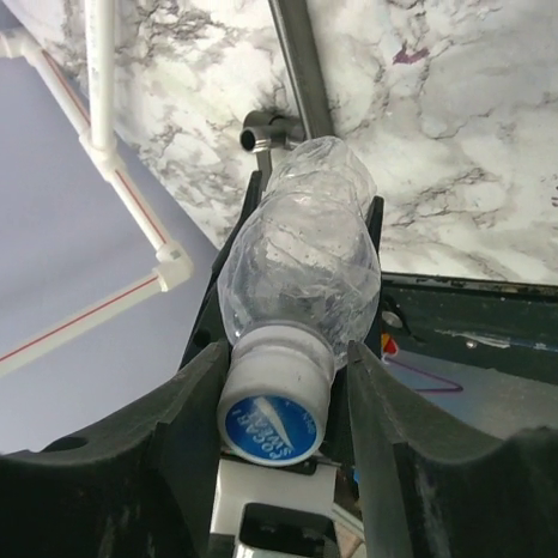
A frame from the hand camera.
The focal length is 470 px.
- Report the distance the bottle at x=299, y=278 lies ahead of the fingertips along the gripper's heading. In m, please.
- 0.021 meters in the pointing direction.
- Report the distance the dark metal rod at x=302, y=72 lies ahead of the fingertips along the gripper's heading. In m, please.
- 0.255 meters in the pointing direction.
